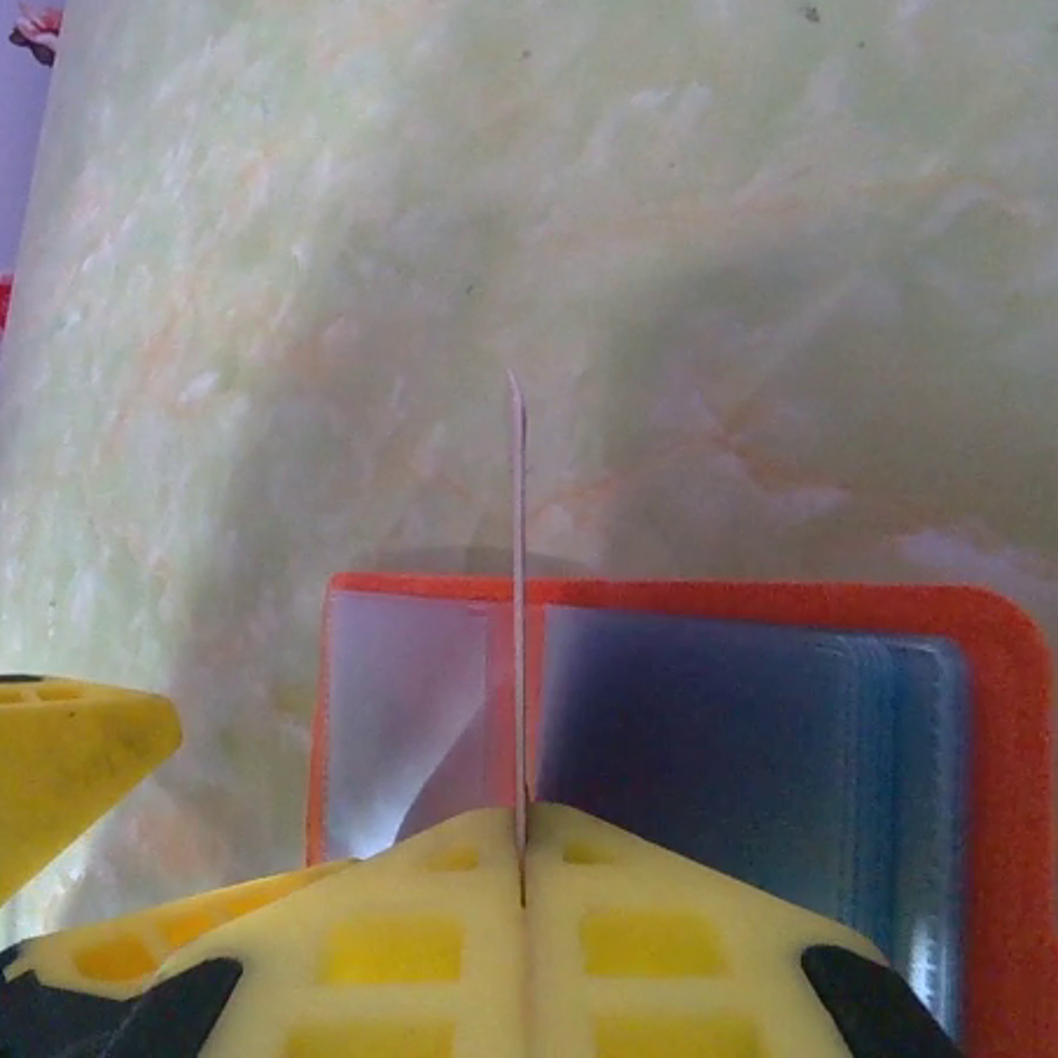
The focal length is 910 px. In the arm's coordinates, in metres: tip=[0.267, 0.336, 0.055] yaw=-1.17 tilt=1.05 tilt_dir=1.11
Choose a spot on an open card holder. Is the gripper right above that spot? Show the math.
Open card holder: at (1000, 708)
Going straight down, the gripper lands at: (731, 833)
Offset right in the picture ~ 0.034 m
Offset up in the picture ~ 0.014 m
Picture right, in the arm's axes = (cos(yaw), sin(yaw)) = (cos(-1.17), sin(-1.17)) = (0.390, -0.921)
Picture up, in the arm's axes = (-sin(yaw), cos(yaw)) = (0.921, 0.390)
Move = offset right * picture right + offset up * picture up = 0.034 * (0.390, -0.921) + 0.014 * (0.921, 0.390) = (0.026, -0.026) m
Target = tip + move = (0.267, 0.336) + (0.026, -0.026) = (0.293, 0.310) m
Distance to move = sqrt(0.026**2 + (-0.026)**2) = 0.037 m
Lined up (within 0.02 m)? 0.037 >= 0.02, so no
